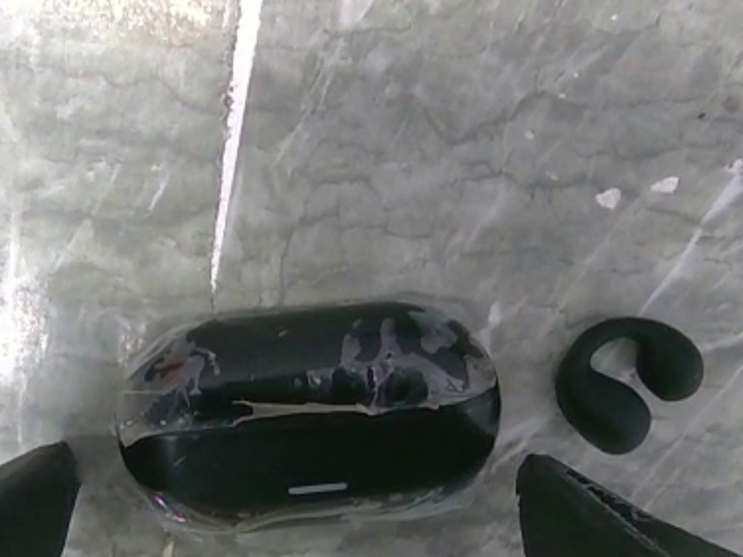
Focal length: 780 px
Before I pick it up, is the black pill-shaped charging case wider than 2 cm? (yes/no) Yes.
How long is the black pill-shaped charging case? A rough figure will do. About 7 cm, I think.
how far away is the black earbud from the camera in this shot
A rough figure will do. Somewhere near 15 cm.
Please compute the straight-line distance between the black earbud at column 601, row 407 and the black pill-shaped charging case at column 269, row 417. A rough figure will do. I'd say 6 cm.
